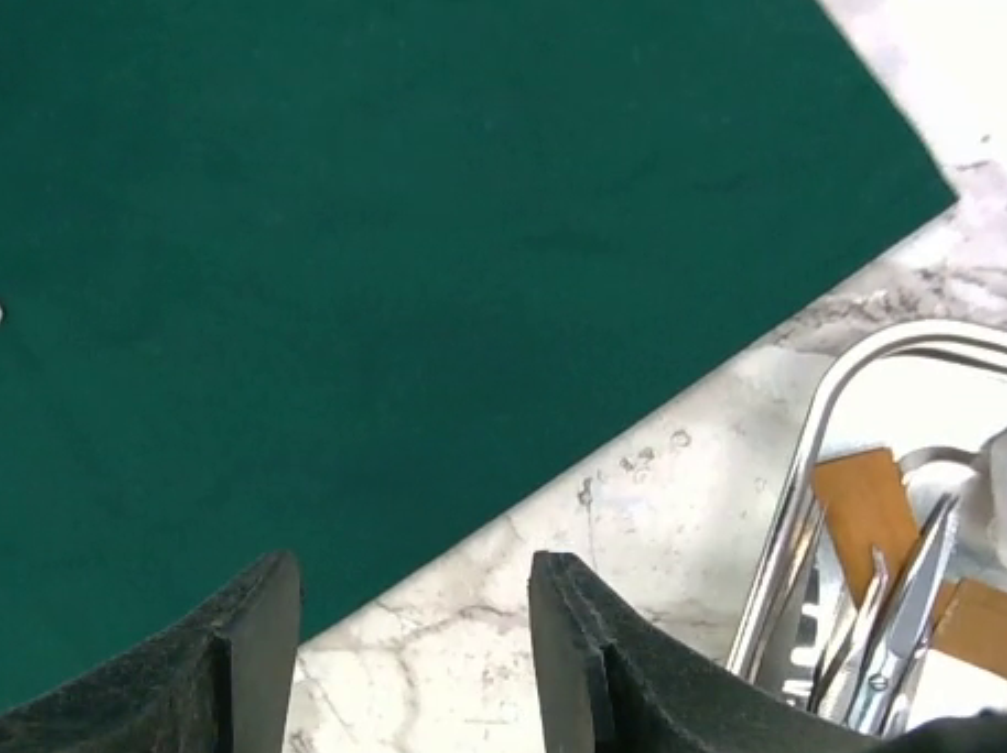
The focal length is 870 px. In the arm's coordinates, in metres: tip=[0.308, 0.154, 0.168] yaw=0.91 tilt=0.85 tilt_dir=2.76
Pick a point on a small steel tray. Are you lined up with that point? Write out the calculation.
Small steel tray: at (926, 390)
Going straight down, the gripper lands at: (561, 482)
Error right in the picture ≈ 0.111 m
Error up in the picture ≈ 0.030 m
Picture right, in the arm's axes = (cos(yaw), sin(yaw)) = (cos(0.91), sin(0.91)) = (0.614, 0.790)
Picture up, in the arm's axes = (-sin(yaw), cos(yaw)) = (-0.790, 0.614)
Move = error right * picture right + error up * picture up = 0.111 * (0.614, 0.790) + 0.030 * (-0.790, 0.614) = (0.044, 0.106) m
Goal = tip + move = (0.308, 0.154) + (0.044, 0.106) = (0.352, 0.260) m
Distance to move = sqrt(0.044^2 + 0.106^2) = 0.115 m
Lined up (within 0.02 m)? 0.115 >= 0.02, so no
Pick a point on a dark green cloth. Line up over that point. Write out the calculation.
Dark green cloth: at (349, 223)
Going straight down, the gripper lands at: (561, 482)
Error right in the picture ≈ -0.074 m
Error up in the picture ≈ 0.090 m
Picture right, in the arm's axes = (cos(yaw), sin(yaw)) = (cos(0.91), sin(0.91)) = (0.614, 0.790)
Picture up, in the arm's axes = (-sin(yaw), cos(yaw)) = (-0.790, 0.614)
Move = error right * picture right + error up * picture up = -0.074 * (0.614, 0.790) + 0.090 * (-0.790, 0.614) = (-0.117, -0.003) m
Goal = tip + move = (0.308, 0.154) + (-0.117, -0.003) = (0.191, 0.151) m
Distance to move = sqrt((-0.117)^2 + (-0.003)^2) = 0.117 m
Lined up before the move (within 0.02 m)? 0.117 >= 0.02, so no
